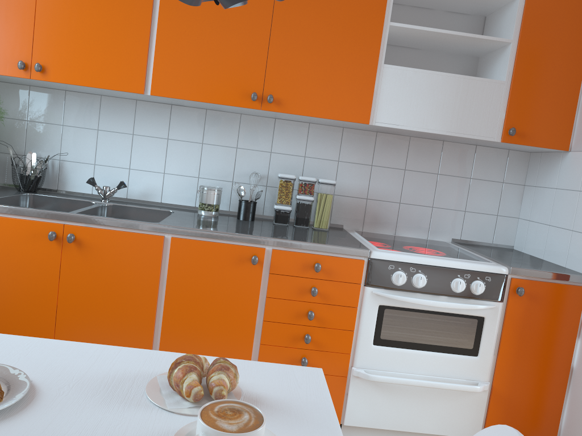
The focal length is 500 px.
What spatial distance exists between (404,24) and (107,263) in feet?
5.66

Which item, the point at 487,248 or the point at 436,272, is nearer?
the point at 436,272

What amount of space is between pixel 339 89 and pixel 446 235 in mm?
1076

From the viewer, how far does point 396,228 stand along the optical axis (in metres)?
2.82

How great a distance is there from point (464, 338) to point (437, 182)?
0.94 m

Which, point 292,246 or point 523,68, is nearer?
point 292,246

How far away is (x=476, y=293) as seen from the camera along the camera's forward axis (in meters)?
2.16

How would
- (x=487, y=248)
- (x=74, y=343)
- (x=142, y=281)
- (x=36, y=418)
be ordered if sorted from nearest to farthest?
(x=36, y=418)
(x=74, y=343)
(x=142, y=281)
(x=487, y=248)

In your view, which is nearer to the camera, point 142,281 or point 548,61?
point 142,281

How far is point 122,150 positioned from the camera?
2.71m

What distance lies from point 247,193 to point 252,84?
0.65 metres

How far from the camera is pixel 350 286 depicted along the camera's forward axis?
215 centimetres

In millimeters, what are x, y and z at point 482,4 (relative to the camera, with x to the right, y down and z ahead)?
(1038, -1048, 2534)

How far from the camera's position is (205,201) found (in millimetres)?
2549

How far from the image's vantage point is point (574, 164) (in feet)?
7.88

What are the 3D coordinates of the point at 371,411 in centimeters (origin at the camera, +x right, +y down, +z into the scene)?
(42, 88, 222)

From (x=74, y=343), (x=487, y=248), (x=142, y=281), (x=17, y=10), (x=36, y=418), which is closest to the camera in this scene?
(x=36, y=418)

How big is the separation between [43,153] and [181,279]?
1.19 metres

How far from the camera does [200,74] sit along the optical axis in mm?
2336

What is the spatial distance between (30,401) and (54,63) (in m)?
1.92

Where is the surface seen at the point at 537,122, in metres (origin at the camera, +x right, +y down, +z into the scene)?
(1.26, -0.43, 2.42)

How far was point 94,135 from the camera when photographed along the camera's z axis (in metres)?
2.70

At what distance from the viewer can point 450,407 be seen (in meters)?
2.23
